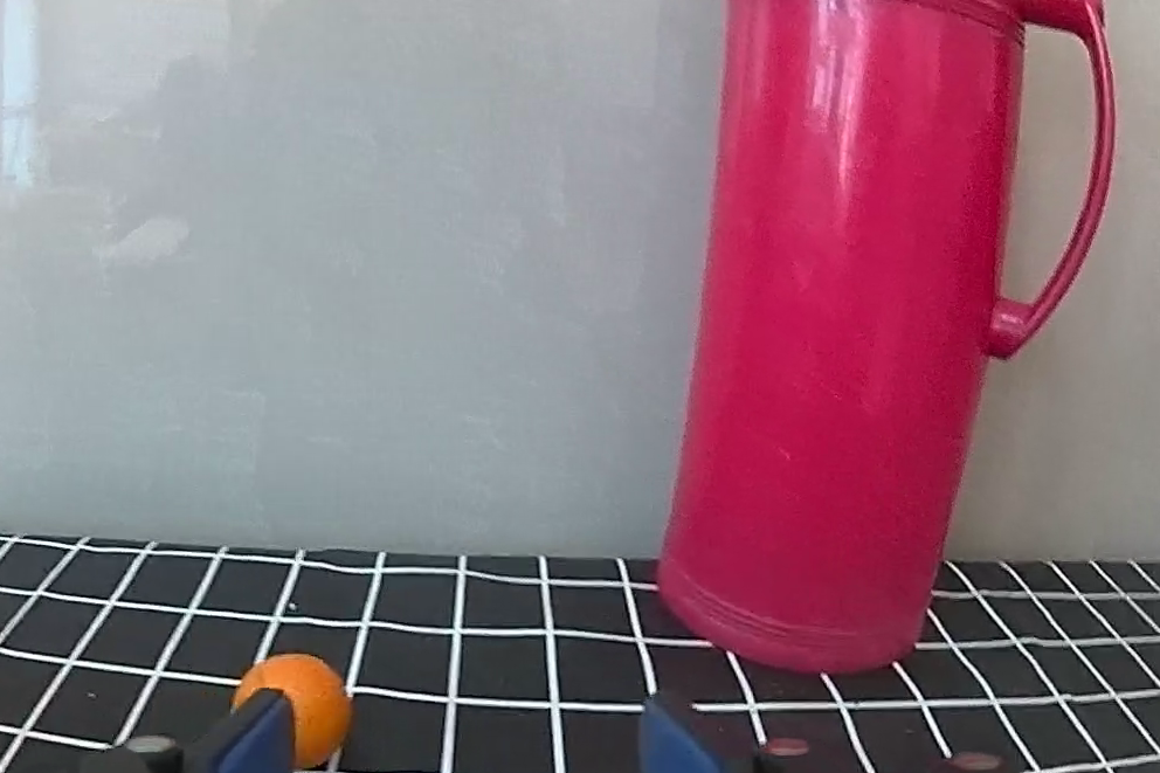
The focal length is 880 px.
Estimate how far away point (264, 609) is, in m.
0.37
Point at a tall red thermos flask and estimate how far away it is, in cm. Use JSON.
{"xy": [851, 319], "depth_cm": 30.0}
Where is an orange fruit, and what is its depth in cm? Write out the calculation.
Position in the image: (331, 710)
Edges: (258, 664), (342, 742)
Apparent size = sqrt((342 - 258)^2 + (742 - 664)^2) = 115 px
Physical size: about 3.7 cm
Distance = focal length * physical size / apparent size = 880 * 3.7 / 115 = 28.3 cm
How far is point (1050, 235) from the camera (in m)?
0.39
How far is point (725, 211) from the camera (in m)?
0.33
